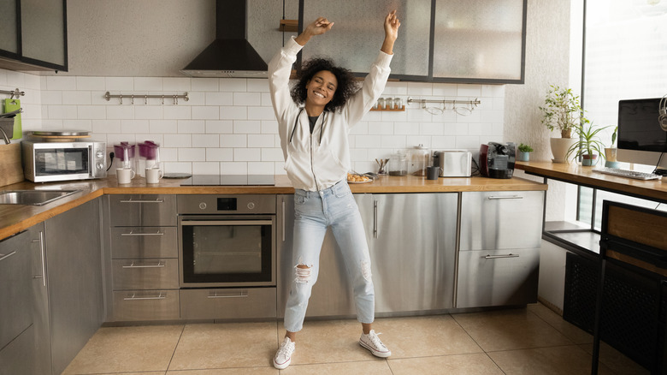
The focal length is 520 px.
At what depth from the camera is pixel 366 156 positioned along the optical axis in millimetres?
3736

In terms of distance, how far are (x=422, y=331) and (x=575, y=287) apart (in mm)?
976

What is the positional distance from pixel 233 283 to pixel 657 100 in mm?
2595

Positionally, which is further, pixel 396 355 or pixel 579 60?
pixel 579 60

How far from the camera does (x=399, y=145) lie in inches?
148

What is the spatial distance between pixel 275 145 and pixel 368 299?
4.51 feet

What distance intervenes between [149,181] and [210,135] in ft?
2.18

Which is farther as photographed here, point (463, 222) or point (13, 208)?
point (463, 222)

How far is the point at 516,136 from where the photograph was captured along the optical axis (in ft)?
12.7

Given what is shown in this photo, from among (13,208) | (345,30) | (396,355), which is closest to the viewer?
(13,208)

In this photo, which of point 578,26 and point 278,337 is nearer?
point 278,337

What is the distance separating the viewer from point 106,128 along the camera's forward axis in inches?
139

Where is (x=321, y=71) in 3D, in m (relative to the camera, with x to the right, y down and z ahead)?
(-0.06, -0.58, 2.60)

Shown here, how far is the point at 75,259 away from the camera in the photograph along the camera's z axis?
8.46ft

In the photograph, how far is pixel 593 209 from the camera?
3.67 meters

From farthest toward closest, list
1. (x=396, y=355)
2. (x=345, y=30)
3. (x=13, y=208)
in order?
(x=345, y=30)
(x=396, y=355)
(x=13, y=208)

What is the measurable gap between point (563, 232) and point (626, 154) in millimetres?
707

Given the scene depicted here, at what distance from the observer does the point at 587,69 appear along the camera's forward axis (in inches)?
150

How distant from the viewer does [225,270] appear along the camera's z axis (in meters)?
3.10

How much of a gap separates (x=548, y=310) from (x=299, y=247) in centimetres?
191

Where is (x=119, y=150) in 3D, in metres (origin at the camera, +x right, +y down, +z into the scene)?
(-1.43, -0.25, 3.46)

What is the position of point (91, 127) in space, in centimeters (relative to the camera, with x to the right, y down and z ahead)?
(-165, -40, 351)

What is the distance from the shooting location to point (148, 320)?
3102mm
